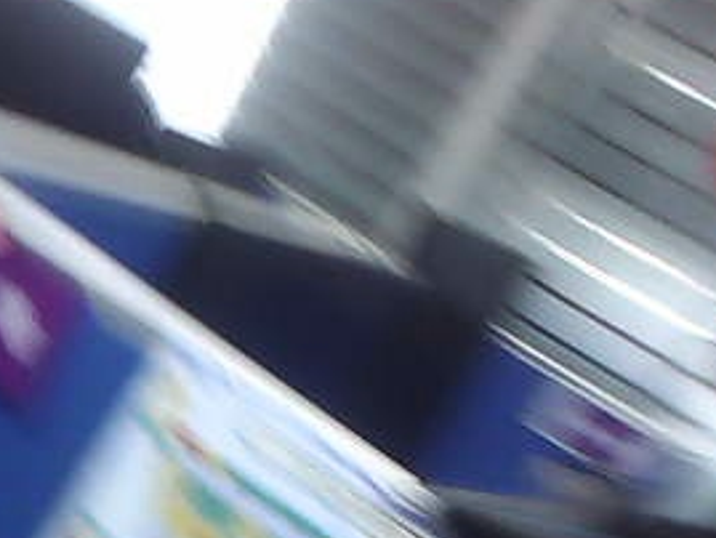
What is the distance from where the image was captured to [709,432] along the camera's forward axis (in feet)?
6.40

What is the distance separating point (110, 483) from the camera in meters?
0.73

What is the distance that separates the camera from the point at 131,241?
3.276ft

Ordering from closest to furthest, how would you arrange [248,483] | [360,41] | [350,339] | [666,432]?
1. [248,483]
2. [350,339]
3. [666,432]
4. [360,41]

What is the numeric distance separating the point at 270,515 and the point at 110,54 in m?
0.72

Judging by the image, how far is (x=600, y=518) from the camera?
0.38 metres

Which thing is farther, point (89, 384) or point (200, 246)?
point (200, 246)

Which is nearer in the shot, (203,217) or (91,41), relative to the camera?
(203,217)

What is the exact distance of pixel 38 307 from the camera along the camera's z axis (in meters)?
0.76

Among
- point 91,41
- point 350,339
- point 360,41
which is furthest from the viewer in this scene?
point 360,41

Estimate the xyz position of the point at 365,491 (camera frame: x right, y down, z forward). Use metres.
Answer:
(0.005, 0.128, 0.692)

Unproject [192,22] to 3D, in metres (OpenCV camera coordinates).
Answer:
(-0.332, -0.491, 2.465)

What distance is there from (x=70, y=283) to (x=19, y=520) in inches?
6.14

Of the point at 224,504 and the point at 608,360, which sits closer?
the point at 224,504

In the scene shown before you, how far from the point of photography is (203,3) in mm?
2479

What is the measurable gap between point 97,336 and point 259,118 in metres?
1.66

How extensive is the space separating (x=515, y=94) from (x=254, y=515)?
1600 millimetres

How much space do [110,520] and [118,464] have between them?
0.04 meters

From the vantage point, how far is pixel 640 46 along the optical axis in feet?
7.01

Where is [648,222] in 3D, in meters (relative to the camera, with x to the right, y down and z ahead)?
(0.478, -0.074, 2.066)

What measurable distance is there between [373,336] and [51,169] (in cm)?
65.6

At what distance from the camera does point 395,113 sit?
2.28 meters

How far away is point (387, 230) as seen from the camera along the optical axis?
2249 mm
